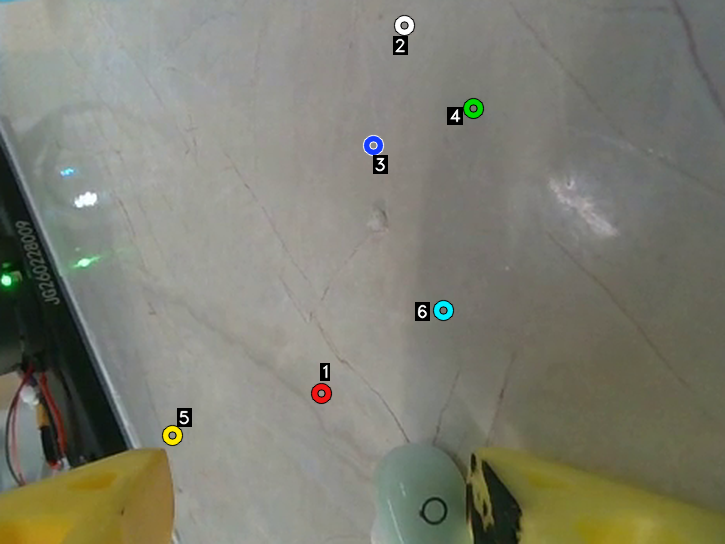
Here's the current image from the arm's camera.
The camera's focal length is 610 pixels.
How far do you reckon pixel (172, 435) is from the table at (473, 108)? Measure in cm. 16.4 cm.
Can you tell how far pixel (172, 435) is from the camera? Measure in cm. 20.5 cm.
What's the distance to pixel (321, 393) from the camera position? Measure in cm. 13.1 cm.
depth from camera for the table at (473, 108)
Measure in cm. 8.6 cm.
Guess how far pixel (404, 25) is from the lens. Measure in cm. 9.1 cm.
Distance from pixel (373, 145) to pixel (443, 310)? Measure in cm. 2.9 cm.
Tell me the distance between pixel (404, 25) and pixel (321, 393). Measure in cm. 7.6 cm.
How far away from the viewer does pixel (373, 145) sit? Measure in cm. 10.2 cm.
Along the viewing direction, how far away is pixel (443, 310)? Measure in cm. 10.0 cm.
